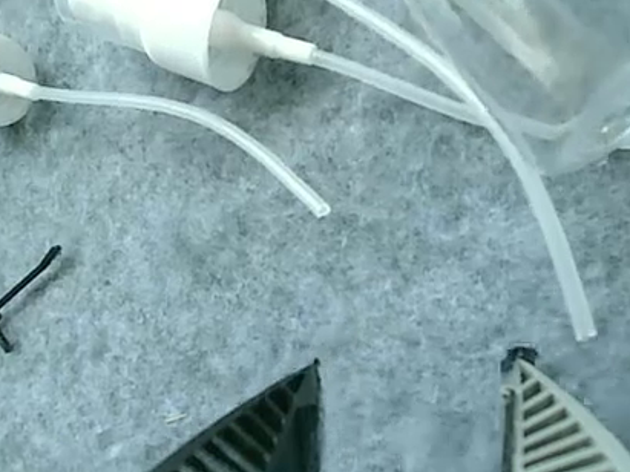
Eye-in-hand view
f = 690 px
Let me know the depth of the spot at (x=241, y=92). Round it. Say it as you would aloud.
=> fifteen centimetres
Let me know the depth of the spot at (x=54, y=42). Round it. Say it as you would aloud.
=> eighteen centimetres
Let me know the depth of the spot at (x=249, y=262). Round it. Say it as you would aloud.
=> fifteen centimetres
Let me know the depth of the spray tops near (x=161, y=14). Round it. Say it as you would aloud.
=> fourteen centimetres
